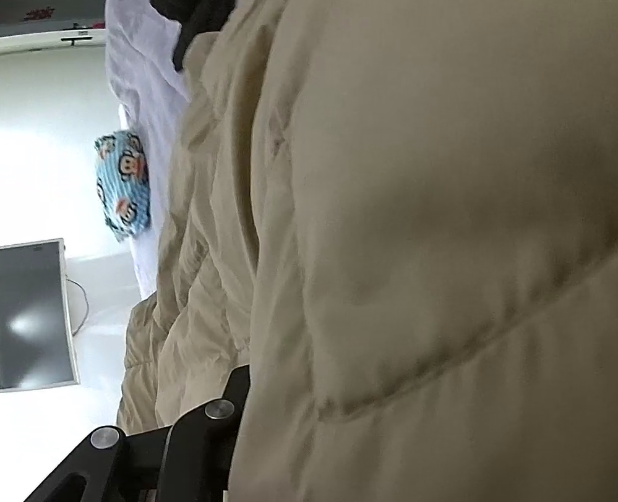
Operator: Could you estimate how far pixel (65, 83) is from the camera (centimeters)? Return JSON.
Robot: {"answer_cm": 205}
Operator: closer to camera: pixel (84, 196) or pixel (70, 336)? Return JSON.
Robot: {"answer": "pixel (70, 336)"}
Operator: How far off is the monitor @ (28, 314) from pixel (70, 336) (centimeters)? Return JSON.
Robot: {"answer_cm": 25}
